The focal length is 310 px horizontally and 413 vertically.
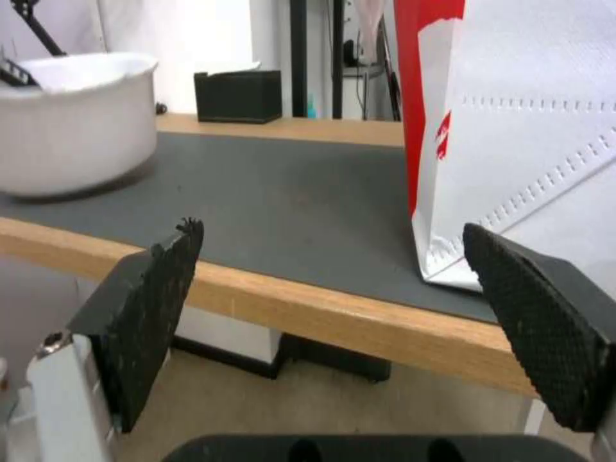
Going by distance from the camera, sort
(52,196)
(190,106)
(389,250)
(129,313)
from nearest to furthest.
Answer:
(129,313) < (389,250) < (52,196) < (190,106)

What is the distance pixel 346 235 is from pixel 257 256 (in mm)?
89

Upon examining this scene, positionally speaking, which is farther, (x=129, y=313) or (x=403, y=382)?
(x=403, y=382)

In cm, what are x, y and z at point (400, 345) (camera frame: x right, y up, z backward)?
(6.5, -6.3, -22.2)

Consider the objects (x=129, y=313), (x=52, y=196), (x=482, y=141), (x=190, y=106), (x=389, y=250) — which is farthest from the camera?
(x=190, y=106)

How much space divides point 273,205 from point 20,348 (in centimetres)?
116.9

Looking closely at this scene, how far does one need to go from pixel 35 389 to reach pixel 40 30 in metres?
1.154

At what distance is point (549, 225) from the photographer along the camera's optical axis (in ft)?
0.646

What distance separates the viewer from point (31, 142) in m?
0.378

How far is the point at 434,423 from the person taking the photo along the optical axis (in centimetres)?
104.7

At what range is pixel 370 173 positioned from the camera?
45.9cm

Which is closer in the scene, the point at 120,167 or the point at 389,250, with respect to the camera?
the point at 389,250

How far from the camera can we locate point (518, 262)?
0.094m

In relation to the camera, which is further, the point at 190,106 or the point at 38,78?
the point at 190,106

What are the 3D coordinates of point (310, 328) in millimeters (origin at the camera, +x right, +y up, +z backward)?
(1, -58, -244)

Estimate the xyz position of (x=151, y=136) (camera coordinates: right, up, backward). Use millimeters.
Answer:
(-238, 104, -472)

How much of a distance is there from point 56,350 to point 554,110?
24.4cm

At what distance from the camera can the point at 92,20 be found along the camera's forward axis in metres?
0.992

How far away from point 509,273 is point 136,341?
0.364ft

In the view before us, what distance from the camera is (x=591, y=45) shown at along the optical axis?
172mm

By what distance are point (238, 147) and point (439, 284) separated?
453 millimetres

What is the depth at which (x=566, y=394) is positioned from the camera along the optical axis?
0.252 ft

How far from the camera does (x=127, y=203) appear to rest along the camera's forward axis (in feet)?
1.311
